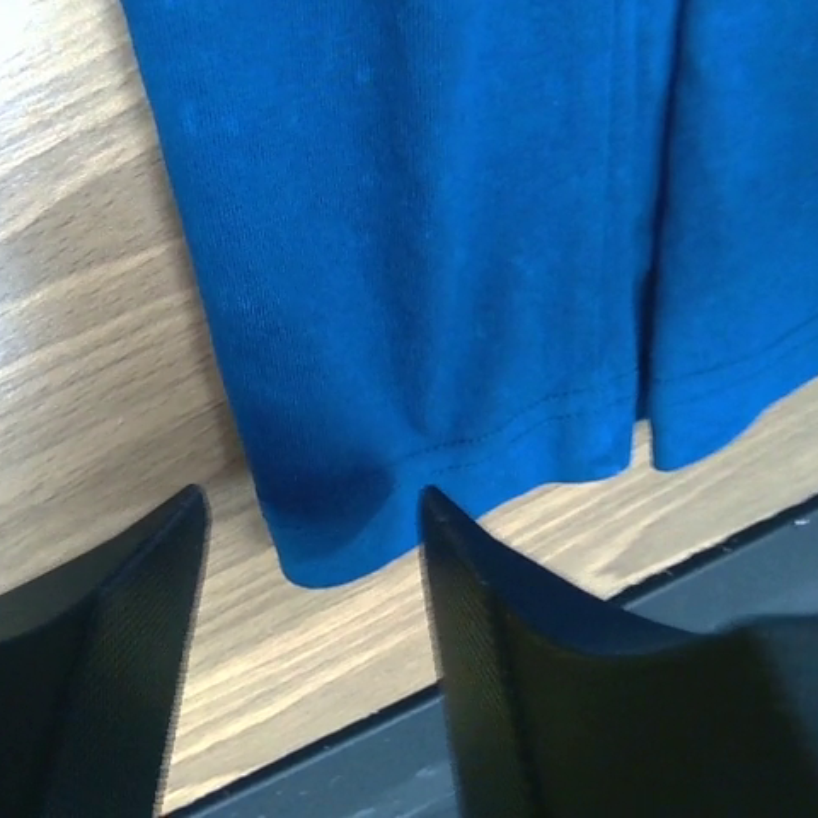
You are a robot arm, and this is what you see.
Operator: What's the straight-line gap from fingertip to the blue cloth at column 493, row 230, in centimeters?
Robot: 7.1 centimeters
